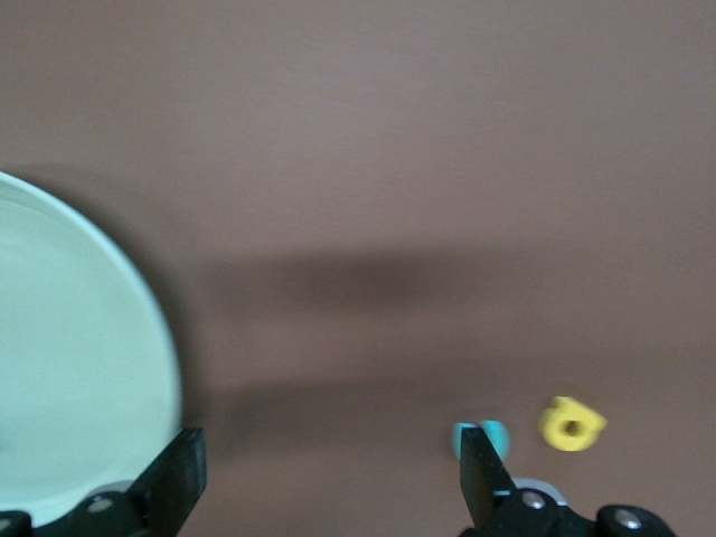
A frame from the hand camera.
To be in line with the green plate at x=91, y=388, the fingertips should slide 12.4 centimeters to the left.
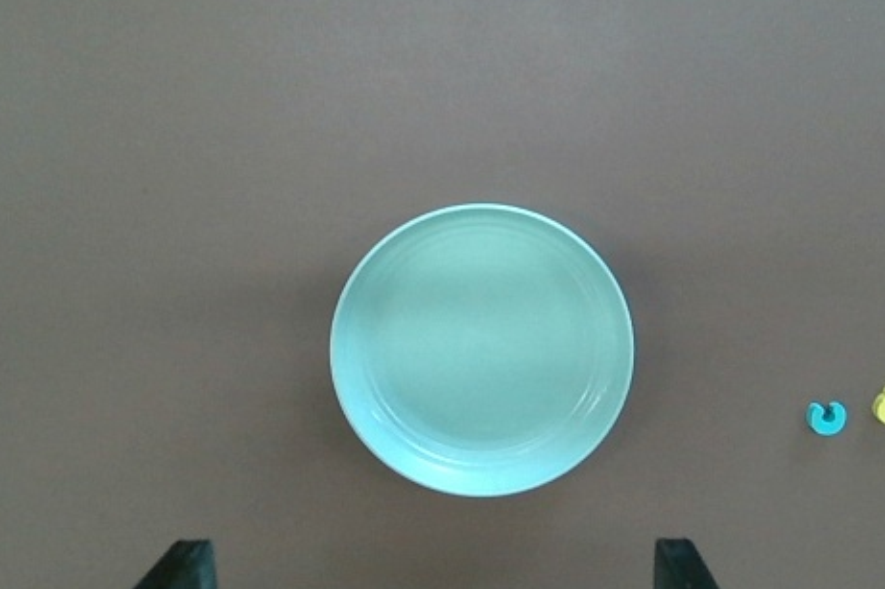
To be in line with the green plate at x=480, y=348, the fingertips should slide 0.8 centimeters to the right.
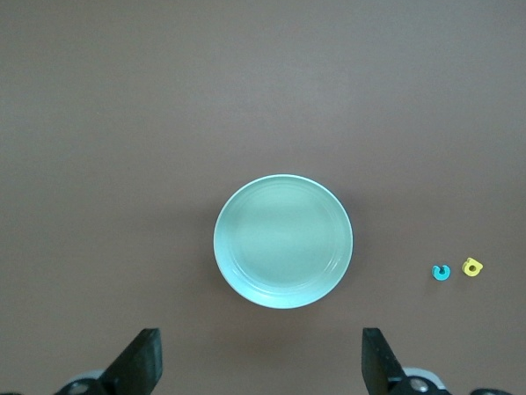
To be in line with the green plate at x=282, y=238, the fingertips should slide 0.8 centimeters to the right.
